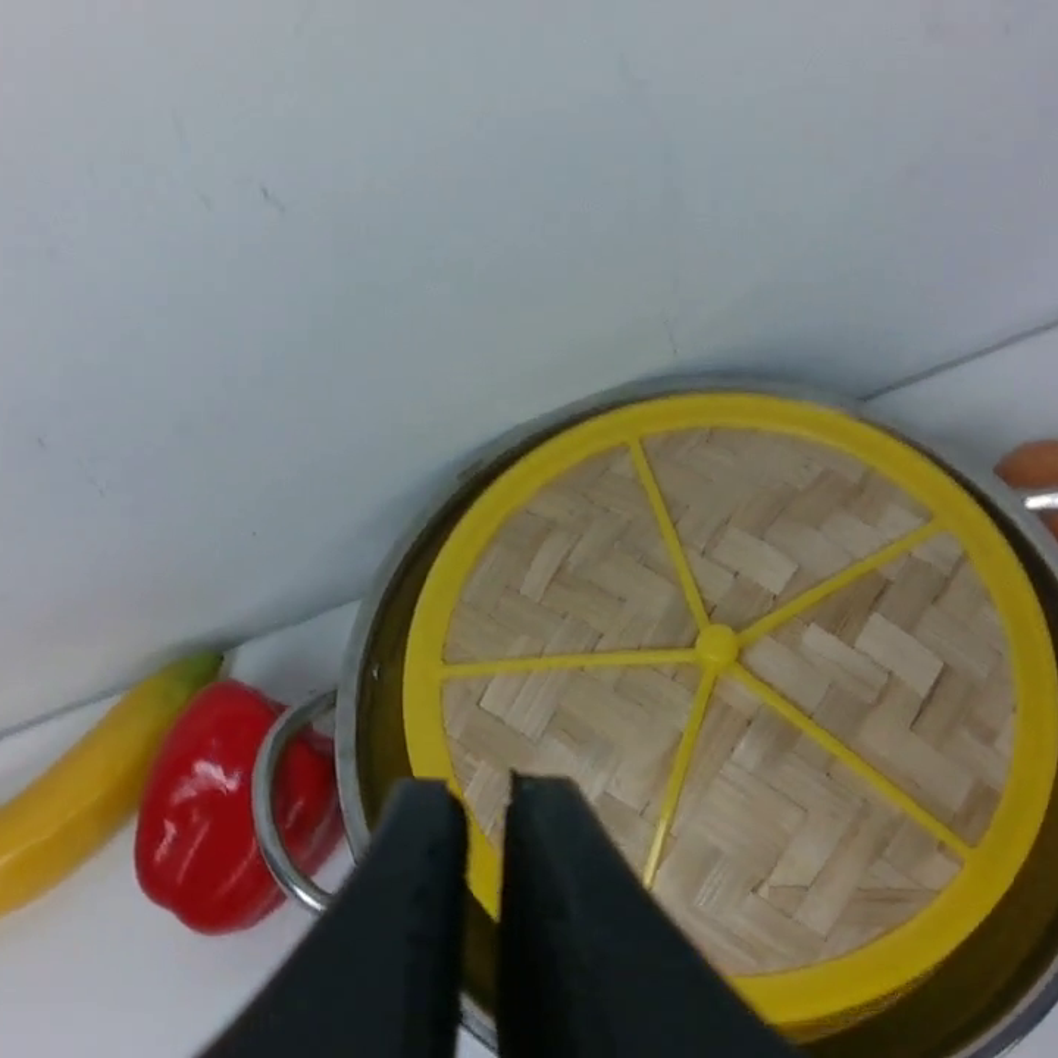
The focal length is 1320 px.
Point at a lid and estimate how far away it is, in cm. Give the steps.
Pixel: (726, 626)
Edge pixels: (430, 573), (1045, 806)
Size in the image = √((1045 − 430)² + (806 − 573)²) = 658 px
Real size ≈ 22.1 cm
Depth = focal length × real size / size in the image = 1320 × 22.1 / 658 = 44.3 cm
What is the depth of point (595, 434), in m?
0.50
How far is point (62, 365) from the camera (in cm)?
41.4
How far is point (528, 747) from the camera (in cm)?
45.6
